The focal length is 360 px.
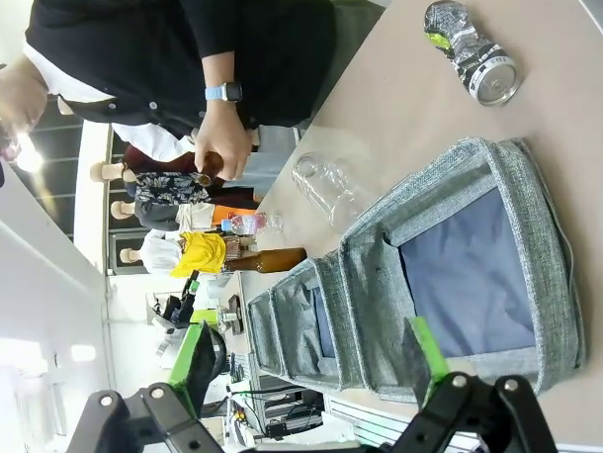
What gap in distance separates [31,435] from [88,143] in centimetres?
531.7

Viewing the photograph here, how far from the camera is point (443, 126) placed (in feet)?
1.308

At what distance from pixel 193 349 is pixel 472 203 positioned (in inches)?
12.85

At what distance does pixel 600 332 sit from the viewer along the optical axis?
0.215 m

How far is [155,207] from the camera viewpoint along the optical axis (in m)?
2.666

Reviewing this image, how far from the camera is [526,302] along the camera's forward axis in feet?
0.945

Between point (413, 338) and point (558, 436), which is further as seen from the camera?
point (558, 436)

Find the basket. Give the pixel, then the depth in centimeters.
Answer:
(372,288), 49.3 centimeters

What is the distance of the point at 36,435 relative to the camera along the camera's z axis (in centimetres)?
197.5

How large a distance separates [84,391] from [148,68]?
14.131 feet

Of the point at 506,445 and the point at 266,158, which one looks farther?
the point at 266,158

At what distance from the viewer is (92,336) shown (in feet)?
13.679

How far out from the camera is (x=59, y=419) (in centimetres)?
252.8

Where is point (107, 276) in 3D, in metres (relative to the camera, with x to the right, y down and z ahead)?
(-3.211, 0.811, 5.277)

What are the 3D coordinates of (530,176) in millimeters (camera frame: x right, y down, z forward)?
(182, -41, 242)

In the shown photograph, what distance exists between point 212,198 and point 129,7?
177.8cm

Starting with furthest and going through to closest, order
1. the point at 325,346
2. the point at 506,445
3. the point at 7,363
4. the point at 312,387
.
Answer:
the point at 7,363 → the point at 325,346 → the point at 312,387 → the point at 506,445

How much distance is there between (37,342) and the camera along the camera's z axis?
98.37 inches
